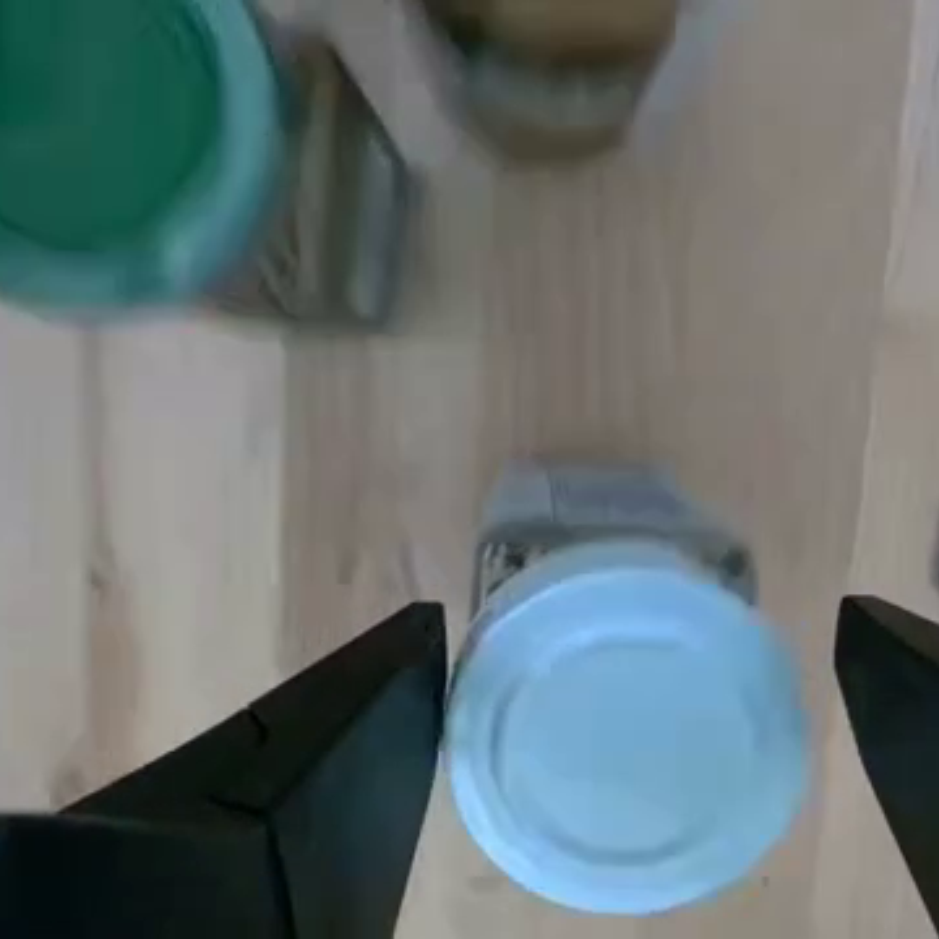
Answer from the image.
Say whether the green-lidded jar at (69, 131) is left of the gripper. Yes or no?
Yes

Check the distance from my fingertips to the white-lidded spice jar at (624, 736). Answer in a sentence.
From the end effector fingertips to the white-lidded spice jar at (624, 736) it is 1.5 centimetres.

